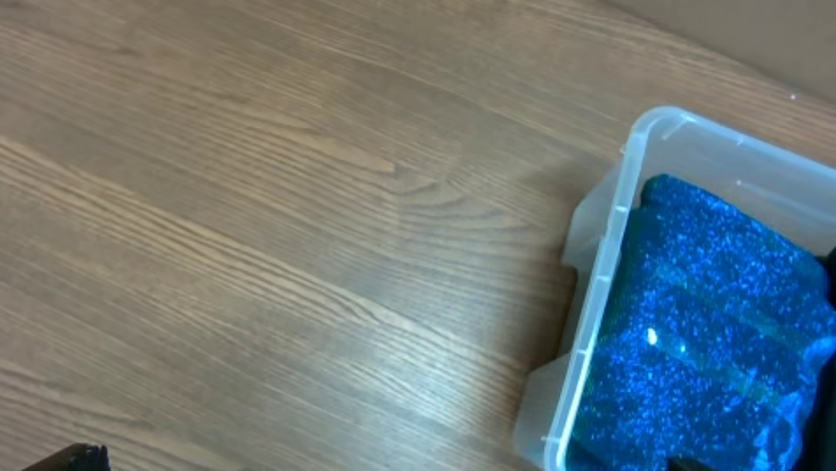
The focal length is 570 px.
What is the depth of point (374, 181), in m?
0.506
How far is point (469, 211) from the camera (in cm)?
50.8
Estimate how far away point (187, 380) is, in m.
0.454
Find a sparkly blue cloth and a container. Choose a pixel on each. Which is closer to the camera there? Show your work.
Sparkly blue cloth: pixel (719, 338), depth: about 36.9 cm
Container: pixel (821, 206), depth: about 42.4 cm
Depths: 36.9 < 42.4
Answer: sparkly blue cloth
